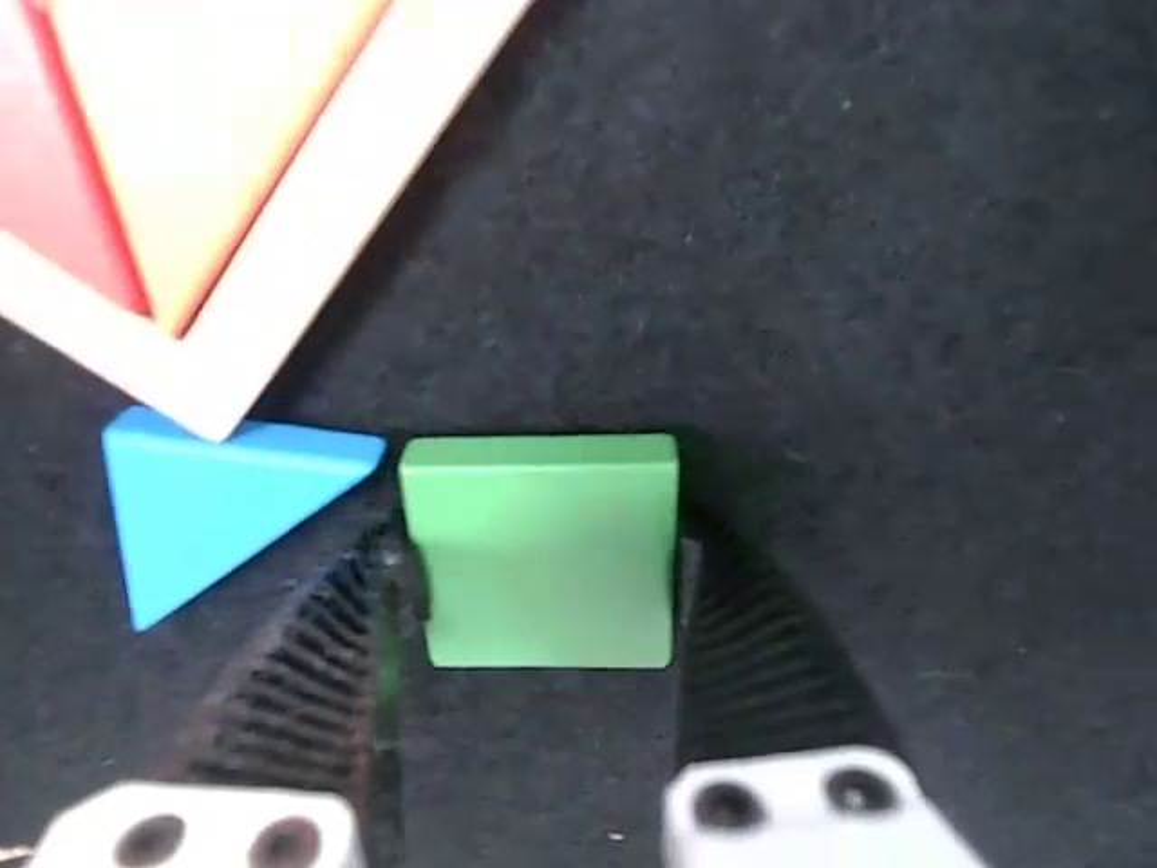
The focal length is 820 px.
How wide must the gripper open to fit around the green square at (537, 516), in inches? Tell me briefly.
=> From the image, the width of the green square at (537, 516) is estimated at 1.4 in.
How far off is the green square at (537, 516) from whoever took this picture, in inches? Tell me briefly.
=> The estimated depth of the green square at (537, 516) from the camera is 4.2 in.
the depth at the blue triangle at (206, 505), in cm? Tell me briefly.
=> The camera sees the blue triangle at (206, 505) at a depth of 10.8 cm.
